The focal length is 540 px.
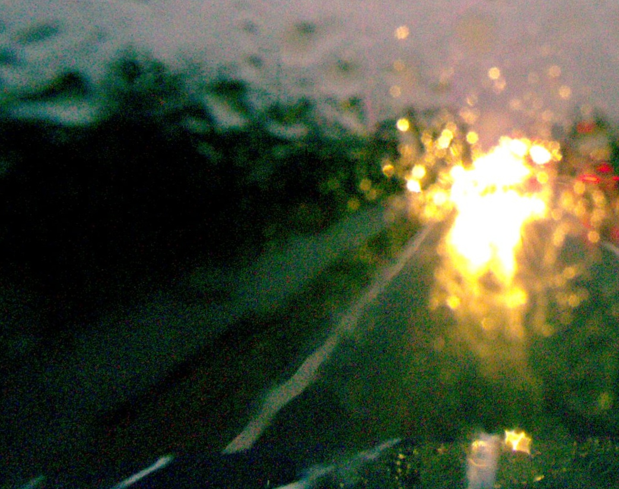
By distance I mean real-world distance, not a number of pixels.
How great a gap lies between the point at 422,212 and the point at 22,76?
185 feet

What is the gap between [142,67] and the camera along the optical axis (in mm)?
79029

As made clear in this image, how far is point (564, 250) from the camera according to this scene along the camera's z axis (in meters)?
8.70

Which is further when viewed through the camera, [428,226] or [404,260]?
[428,226]

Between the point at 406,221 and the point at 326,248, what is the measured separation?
15.2 ft

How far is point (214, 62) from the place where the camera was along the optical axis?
54461 millimetres

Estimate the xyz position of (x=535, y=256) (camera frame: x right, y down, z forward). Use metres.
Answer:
(3.64, 0.29, 8.43)

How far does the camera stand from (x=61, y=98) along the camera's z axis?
6452cm

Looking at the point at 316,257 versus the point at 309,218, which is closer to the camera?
the point at 316,257

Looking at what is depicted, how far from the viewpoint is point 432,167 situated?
181 ft

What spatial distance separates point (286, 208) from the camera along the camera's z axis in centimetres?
1802

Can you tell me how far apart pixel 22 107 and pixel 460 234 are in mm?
58220

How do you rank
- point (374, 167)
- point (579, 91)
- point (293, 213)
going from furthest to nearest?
point (374, 167) → point (293, 213) → point (579, 91)

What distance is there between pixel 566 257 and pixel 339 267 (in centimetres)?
392

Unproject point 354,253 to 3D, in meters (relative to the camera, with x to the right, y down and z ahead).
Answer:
(0.94, 0.20, 11.41)

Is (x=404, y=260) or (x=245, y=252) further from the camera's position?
(x=245, y=252)

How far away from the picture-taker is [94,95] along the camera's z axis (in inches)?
3100

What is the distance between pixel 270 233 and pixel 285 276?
5509 mm

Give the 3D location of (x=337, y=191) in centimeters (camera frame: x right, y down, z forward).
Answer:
(116, -204, 2238)

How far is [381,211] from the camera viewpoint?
19831mm

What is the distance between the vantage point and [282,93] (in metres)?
52.4

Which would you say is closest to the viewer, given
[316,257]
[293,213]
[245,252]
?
[316,257]

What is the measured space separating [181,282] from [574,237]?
23.0 ft
